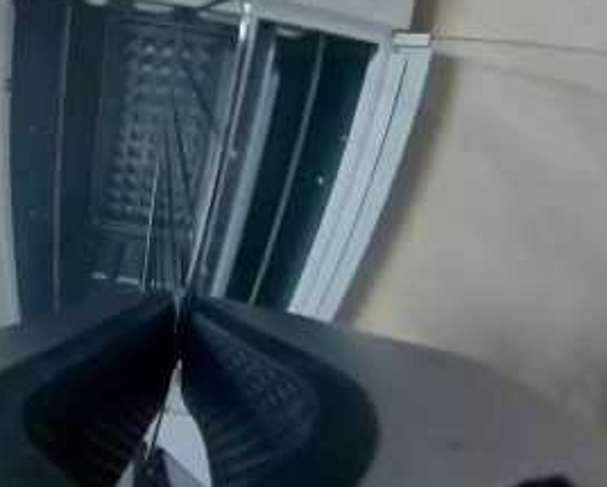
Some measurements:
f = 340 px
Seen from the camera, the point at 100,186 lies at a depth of 40.2 centimeters.
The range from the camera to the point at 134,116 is 36.3 centimeters.
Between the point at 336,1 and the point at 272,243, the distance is 20.5 centimeters.
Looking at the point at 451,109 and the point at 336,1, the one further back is the point at 451,109.
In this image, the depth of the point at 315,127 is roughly 25.8 centimeters.
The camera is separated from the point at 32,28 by 12.5 centimeters.
